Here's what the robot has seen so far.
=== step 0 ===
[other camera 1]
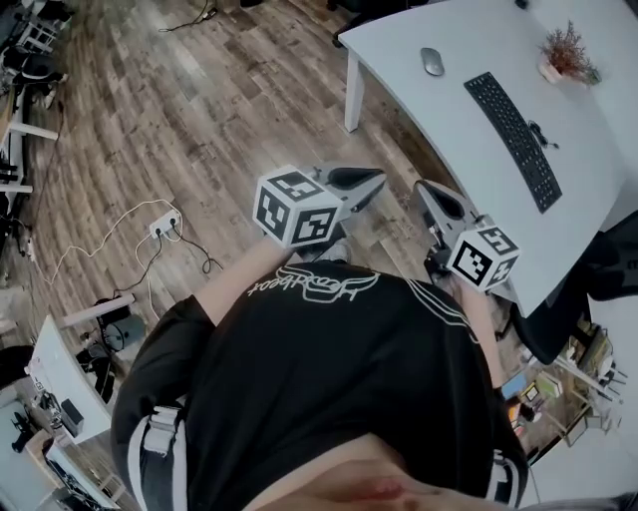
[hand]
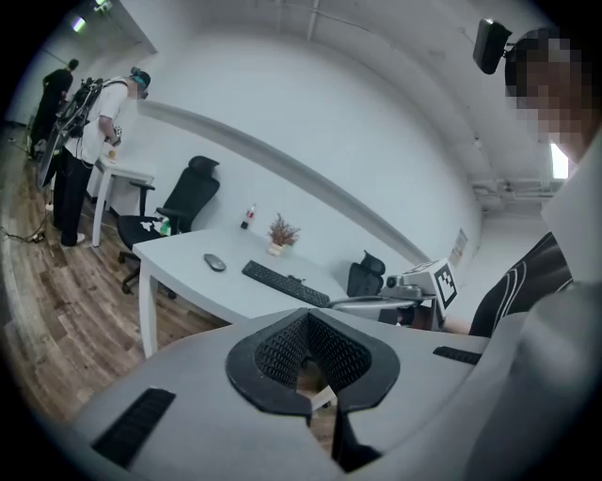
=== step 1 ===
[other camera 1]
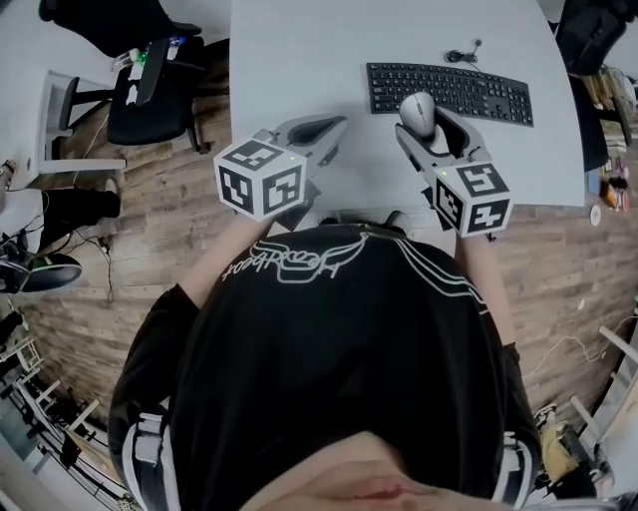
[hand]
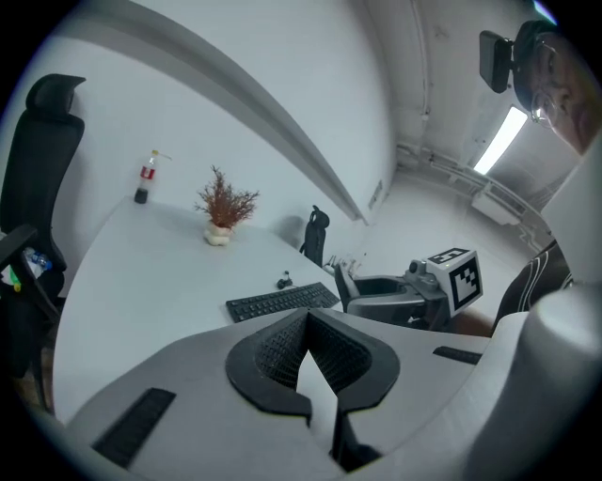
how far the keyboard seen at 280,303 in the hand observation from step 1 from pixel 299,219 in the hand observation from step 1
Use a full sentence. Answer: Measured in 3D, the distance from the keyboard seen at 280,303 in the hand observation from step 1 to pixel 299,219 in the hand observation from step 1 is 44 inches.
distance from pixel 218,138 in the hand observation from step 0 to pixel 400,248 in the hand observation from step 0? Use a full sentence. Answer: The 3D distance between pixel 218,138 in the hand observation from step 0 and pixel 400,248 in the hand observation from step 0 comes to 91 inches.
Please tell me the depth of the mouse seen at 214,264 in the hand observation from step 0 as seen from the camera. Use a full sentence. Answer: The camera is separated from the mouse seen at 214,264 in the hand observation from step 0 by 18 inches.
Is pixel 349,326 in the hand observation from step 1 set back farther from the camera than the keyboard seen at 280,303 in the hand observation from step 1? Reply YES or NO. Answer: NO
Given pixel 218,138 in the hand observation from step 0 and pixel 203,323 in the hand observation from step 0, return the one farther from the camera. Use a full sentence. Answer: Of the pair pixel 218,138 in the hand observation from step 0 and pixel 203,323 in the hand observation from step 0, the one farther out is pixel 218,138 in the hand observation from step 0.
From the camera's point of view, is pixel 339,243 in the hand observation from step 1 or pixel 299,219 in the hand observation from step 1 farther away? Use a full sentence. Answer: Between pixel 299,219 in the hand observation from step 1 and pixel 339,243 in the hand observation from step 1, the object deeper in the scene is pixel 339,243 in the hand observation from step 1.
